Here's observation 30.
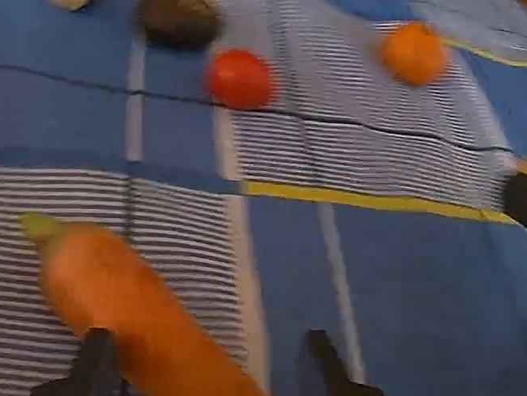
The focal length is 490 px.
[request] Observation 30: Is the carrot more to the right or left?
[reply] Left.
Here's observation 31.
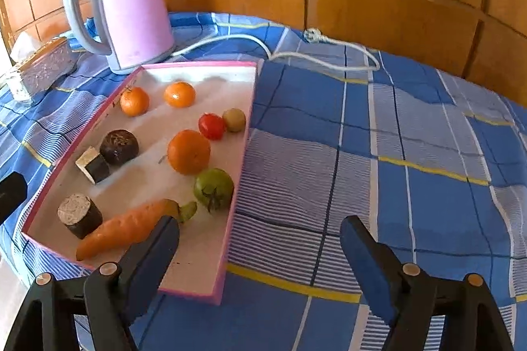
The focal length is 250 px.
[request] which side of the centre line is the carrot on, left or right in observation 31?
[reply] Left.
